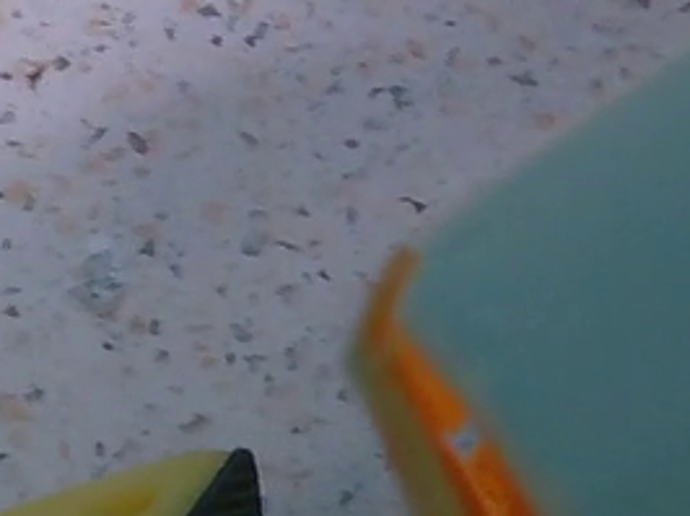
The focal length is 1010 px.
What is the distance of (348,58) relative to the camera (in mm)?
140

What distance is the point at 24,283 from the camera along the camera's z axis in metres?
0.141

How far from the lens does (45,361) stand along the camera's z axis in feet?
0.453

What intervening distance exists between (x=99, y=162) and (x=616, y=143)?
0.070 m

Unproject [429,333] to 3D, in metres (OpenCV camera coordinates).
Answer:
(0.011, 0.009, 0.128)

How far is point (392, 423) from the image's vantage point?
0.127m

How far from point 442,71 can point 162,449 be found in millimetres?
61

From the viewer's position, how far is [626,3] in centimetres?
13.5

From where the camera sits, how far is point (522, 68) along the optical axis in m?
0.135

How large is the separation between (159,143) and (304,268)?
27mm

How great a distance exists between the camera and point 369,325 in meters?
0.131

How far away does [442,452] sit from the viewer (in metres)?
0.124

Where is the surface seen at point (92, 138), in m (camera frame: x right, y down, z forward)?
(-0.035, -0.017, 0.143)

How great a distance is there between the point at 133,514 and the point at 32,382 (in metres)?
0.061

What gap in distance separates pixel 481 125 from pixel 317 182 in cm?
2.3

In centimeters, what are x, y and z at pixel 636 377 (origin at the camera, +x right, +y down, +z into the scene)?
(3.5, 1.4, 12.1)

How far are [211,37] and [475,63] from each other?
3.8 centimetres

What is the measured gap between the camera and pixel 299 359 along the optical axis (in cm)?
13.3
